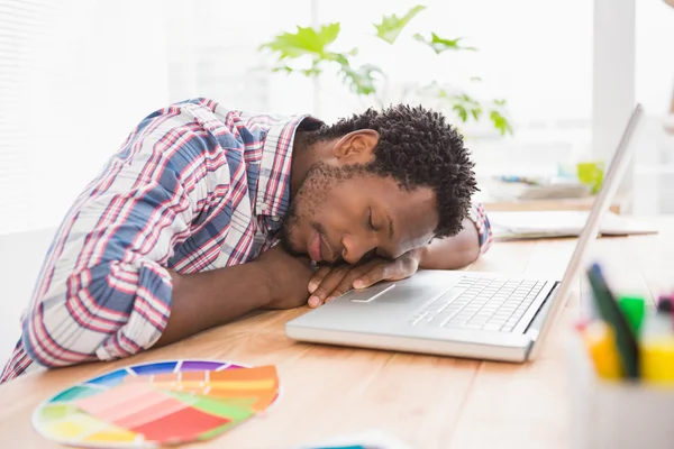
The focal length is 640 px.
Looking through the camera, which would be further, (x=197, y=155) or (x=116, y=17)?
(x=116, y=17)

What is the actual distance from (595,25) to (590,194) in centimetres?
81

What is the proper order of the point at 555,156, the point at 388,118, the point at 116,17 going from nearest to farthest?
the point at 388,118
the point at 116,17
the point at 555,156

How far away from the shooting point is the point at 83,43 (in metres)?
1.60

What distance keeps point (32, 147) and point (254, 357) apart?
99 centimetres

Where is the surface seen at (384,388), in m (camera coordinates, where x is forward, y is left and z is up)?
(0.60, -0.04, -0.15)

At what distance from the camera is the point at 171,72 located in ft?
6.61

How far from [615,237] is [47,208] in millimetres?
1333

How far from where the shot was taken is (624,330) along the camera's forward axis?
324 mm

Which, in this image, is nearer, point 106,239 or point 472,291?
point 106,239

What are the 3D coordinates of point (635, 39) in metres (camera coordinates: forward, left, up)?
(2.59, -1.20, 0.75)

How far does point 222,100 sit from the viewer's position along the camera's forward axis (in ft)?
7.58

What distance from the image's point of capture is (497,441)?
0.48 meters

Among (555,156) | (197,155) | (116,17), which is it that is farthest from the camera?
(555,156)

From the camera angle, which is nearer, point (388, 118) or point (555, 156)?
point (388, 118)

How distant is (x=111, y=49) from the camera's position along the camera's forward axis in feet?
5.59

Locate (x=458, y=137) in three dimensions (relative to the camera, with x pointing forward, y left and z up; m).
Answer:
(1.13, -0.21, 0.15)

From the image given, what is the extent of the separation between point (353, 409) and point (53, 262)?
1.35ft

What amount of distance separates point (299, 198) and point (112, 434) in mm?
643

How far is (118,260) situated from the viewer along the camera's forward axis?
743mm

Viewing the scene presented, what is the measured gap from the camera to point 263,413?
0.54 metres

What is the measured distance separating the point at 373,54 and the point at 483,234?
5.80 ft

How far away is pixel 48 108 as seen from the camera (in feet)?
4.86
